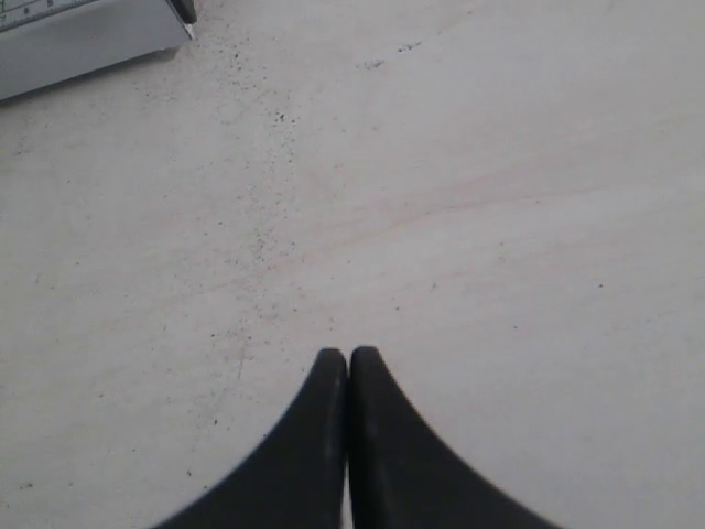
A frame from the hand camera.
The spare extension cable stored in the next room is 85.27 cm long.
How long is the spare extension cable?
85.27 cm

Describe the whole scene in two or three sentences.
A pale, whitish surface with faint pinkish streaks and scattered dark specks fills most of the view. Two dark, pointed gripper fingers come up from the bottom edge, close together. Part of a grey object with a dark piece at its end shows in the top left corner.

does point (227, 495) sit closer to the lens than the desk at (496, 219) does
yes

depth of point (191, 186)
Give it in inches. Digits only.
8.7

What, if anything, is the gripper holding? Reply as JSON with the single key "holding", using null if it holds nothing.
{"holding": null}

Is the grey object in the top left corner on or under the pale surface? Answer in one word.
On

